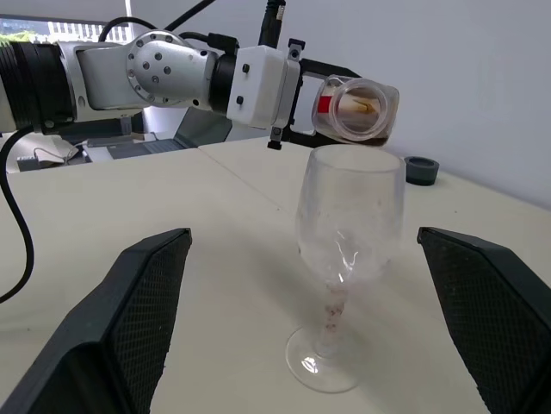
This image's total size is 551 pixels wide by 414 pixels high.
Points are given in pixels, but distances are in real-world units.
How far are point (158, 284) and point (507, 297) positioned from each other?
72 millimetres

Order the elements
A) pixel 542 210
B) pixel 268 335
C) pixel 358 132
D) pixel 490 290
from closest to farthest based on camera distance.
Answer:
pixel 490 290 → pixel 358 132 → pixel 268 335 → pixel 542 210

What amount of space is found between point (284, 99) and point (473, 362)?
0.670 ft

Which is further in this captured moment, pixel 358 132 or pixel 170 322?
pixel 358 132

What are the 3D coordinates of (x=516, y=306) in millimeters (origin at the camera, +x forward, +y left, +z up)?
(64, -47, -19)

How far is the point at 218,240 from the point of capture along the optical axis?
0.43 meters

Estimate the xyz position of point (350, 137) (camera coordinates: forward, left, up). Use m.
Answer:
(0.217, -0.052, 0.044)

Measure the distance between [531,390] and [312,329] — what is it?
10.33 inches

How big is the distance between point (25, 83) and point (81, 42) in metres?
0.05

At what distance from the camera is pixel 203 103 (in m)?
0.28

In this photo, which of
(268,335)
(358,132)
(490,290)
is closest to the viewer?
(490,290)

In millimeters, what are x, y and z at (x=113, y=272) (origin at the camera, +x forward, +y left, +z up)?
(70, 32, -14)

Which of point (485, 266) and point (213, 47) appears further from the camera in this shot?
point (213, 47)

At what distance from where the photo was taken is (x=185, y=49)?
0.26 meters

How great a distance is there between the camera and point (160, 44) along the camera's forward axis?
10.19 inches

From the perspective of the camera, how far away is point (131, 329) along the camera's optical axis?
0.06 m

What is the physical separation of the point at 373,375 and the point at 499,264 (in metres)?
0.23

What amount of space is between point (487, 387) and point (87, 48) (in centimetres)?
30.1

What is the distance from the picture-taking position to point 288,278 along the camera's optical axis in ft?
1.22

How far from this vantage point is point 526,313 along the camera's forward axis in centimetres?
6.2

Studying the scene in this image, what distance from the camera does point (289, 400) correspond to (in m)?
0.25

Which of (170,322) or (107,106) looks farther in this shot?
(107,106)

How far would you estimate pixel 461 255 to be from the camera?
81 millimetres
